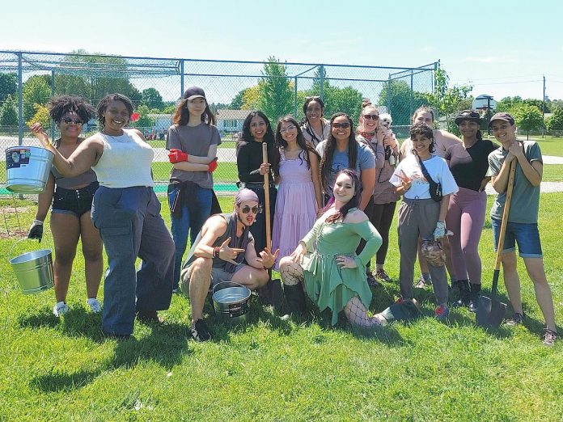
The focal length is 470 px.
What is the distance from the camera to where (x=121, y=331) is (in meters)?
3.79

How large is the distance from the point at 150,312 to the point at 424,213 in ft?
8.60

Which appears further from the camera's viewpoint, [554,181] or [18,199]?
[554,181]

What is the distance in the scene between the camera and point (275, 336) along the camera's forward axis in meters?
3.92

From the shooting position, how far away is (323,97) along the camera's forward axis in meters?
11.4

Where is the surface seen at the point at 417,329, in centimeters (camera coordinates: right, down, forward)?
(115, 100, 400)

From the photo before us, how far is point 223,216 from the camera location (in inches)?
170

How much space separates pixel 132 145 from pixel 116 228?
649 mm

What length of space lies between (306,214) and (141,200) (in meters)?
1.67

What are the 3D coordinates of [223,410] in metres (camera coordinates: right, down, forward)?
(-0.35, 1.20, 2.86)

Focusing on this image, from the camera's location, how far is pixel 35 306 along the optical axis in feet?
14.9

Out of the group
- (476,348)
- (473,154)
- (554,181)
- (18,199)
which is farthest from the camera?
(554,181)

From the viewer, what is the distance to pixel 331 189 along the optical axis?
4.75 meters

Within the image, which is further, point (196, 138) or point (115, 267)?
point (196, 138)

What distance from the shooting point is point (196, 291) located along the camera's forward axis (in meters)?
3.97

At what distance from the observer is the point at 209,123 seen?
5.07 metres

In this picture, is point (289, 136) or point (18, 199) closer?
point (289, 136)

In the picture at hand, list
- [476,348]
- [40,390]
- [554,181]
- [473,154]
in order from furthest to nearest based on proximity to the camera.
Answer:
[554,181], [473,154], [476,348], [40,390]

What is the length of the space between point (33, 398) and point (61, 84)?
11.7 metres

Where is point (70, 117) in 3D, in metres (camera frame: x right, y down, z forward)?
(-1.88, -0.83, 4.23)

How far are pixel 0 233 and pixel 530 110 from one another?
56839 mm

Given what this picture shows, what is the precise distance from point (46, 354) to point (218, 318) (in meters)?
1.39

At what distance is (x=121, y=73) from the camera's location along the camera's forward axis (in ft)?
35.9
